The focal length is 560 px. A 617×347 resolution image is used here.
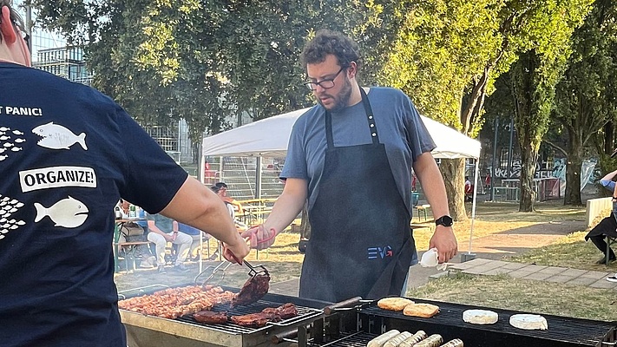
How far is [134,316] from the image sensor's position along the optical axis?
8.64 feet

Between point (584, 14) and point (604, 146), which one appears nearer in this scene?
point (584, 14)

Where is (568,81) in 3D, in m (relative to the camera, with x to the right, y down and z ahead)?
(8.94, -3.14, 19.39)

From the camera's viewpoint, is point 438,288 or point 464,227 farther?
point 464,227

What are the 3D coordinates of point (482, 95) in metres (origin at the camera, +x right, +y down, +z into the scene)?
(4.75, -2.13, 15.45)

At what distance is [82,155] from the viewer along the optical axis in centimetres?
130

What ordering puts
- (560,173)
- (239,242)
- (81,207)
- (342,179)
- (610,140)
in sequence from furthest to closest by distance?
(560,173)
(610,140)
(342,179)
(239,242)
(81,207)

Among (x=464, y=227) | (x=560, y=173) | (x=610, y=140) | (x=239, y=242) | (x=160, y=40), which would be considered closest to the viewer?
(x=239, y=242)

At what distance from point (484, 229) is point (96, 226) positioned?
554 inches

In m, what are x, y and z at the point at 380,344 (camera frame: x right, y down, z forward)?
(0.26, 0.61, 2.01)

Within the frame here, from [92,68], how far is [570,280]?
856 centimetres

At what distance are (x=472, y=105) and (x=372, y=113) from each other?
13189 mm

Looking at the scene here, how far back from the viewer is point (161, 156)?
4.91 feet

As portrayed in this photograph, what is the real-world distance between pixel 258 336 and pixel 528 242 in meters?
10.9

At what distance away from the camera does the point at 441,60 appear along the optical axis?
40.5 ft

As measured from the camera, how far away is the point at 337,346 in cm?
212

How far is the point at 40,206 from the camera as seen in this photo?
4.06ft

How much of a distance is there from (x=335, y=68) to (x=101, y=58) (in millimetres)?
8332

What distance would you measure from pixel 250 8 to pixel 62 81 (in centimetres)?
878

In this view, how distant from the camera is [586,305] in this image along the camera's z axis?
6.48 metres

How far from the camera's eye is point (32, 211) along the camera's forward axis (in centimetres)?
123

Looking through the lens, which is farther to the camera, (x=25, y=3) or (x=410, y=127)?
(x=25, y=3)

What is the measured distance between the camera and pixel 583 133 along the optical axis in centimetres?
2044
